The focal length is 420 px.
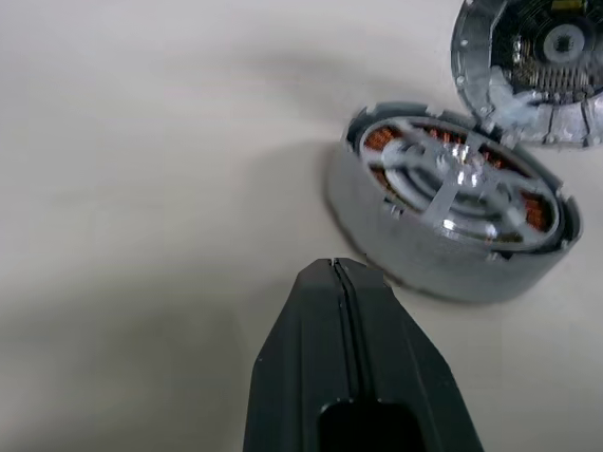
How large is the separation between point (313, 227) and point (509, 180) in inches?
3.00

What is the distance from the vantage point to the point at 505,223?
5.56 inches

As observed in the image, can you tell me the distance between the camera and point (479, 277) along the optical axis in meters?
0.14

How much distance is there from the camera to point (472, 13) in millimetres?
155

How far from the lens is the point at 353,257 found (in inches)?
5.79

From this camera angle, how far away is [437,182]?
15.3 centimetres

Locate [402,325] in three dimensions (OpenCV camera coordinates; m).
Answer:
(0.017, 0.016, 0.068)

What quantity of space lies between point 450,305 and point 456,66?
9.4cm

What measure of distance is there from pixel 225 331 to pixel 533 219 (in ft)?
0.37

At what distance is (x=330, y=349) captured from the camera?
6.2 cm

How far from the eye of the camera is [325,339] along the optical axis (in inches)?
2.52

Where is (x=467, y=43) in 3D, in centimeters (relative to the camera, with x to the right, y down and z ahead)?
(6.3, -7.0, 16.0)

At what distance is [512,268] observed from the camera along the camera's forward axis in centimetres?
13.5

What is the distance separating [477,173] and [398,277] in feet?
0.17

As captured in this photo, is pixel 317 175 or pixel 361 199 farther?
pixel 317 175

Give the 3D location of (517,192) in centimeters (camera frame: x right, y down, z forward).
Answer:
(7.9, -1.2, 15.2)

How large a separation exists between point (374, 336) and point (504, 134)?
0.14 metres

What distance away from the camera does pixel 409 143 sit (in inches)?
6.49

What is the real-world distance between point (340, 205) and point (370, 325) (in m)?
0.09

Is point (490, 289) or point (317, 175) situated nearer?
point (490, 289)
